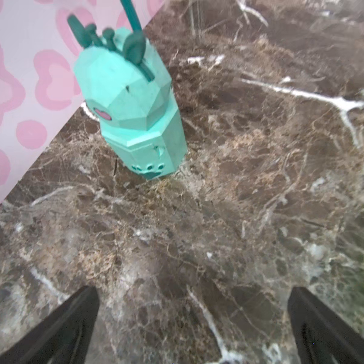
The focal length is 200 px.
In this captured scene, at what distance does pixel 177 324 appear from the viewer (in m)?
0.14

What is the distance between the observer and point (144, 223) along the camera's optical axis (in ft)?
0.56

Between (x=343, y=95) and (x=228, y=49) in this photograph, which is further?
(x=228, y=49)

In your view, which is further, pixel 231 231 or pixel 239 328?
pixel 231 231

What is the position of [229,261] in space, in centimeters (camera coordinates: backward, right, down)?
(-14.9, 3.5, 5.5)

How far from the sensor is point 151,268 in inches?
6.18

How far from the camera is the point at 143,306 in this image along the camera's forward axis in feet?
0.48

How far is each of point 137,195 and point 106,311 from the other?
0.09m

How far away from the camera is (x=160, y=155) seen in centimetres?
16.0

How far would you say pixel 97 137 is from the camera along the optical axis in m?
0.22

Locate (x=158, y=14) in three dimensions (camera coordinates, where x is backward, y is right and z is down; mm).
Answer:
(-292, -32, -224)

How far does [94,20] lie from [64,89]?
3.81 inches

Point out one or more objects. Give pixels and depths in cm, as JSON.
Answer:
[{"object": "teal toy", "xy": [134, 104], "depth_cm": 11.8}]

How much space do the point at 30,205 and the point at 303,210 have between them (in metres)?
0.24

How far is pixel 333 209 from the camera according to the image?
0.492 ft

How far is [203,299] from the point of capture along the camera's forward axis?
0.467 feet

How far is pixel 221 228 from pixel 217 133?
0.283 feet

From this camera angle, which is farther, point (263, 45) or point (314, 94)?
point (263, 45)
